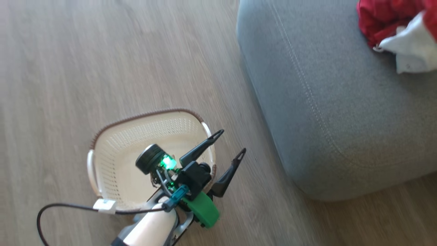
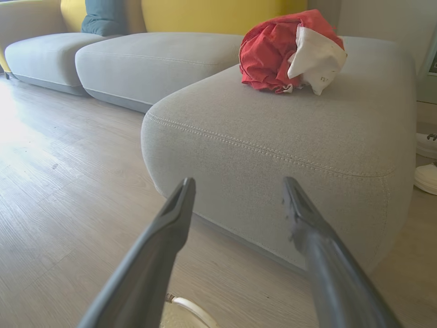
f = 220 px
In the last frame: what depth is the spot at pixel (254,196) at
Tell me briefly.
Depth: 0.393 metres.

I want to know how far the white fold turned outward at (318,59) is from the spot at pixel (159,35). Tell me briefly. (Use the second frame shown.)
Looks like 1.169 metres.

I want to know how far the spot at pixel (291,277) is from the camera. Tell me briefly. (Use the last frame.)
Estimated at 0.518 metres.

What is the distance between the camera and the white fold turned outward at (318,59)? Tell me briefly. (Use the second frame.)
It's roughly 0.369 metres from the lens.

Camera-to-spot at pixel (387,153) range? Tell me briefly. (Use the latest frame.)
That's 0.307 metres.

